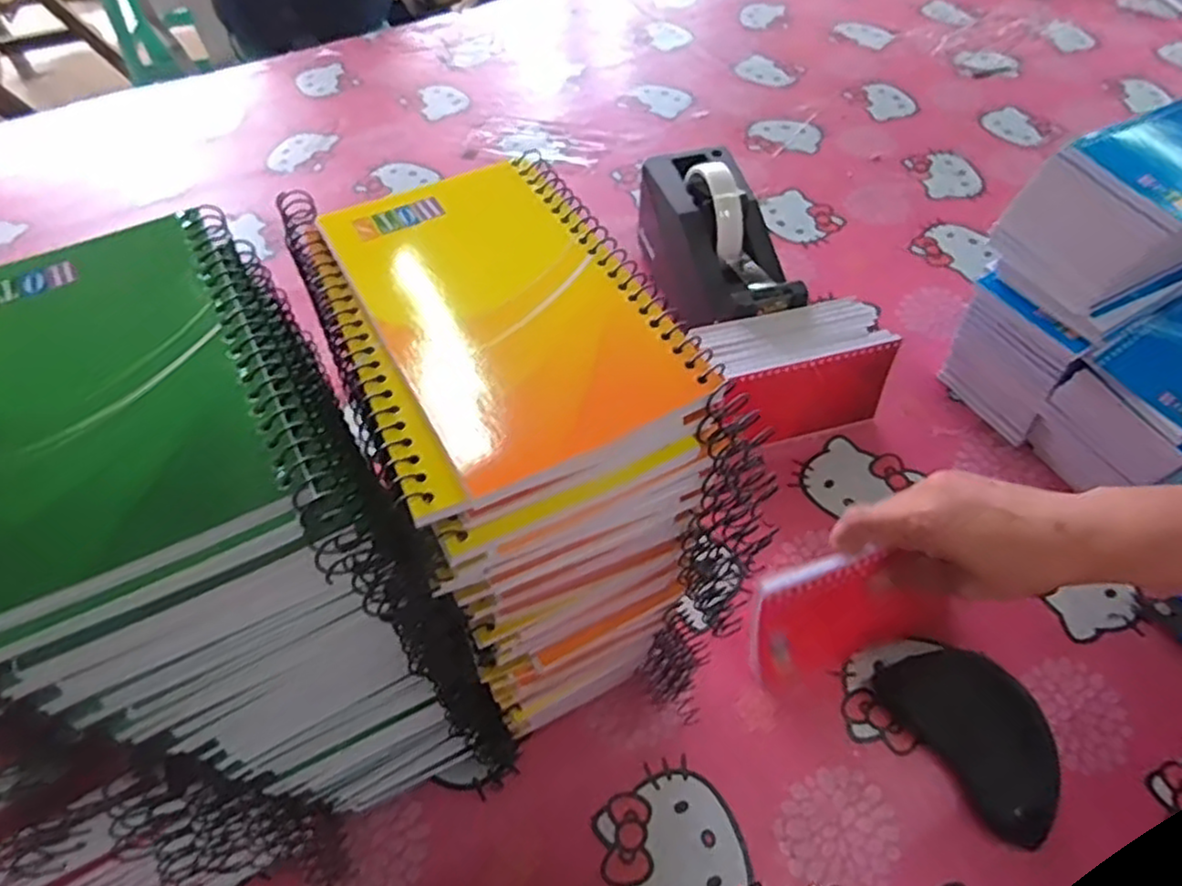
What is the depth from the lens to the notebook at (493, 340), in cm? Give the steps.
Opposite edges: (400, 487), (717, 370)
Physical size across the view ≈ 10.8 cm
Size in pixels = sqrt((717 - 400)^2 + (487 - 370)^2) = 338 px
Focal length ≈ 710 px
Depth = focal length * physical size / size in pixels = 710 * 10.8 / 338 = 22.7 cm
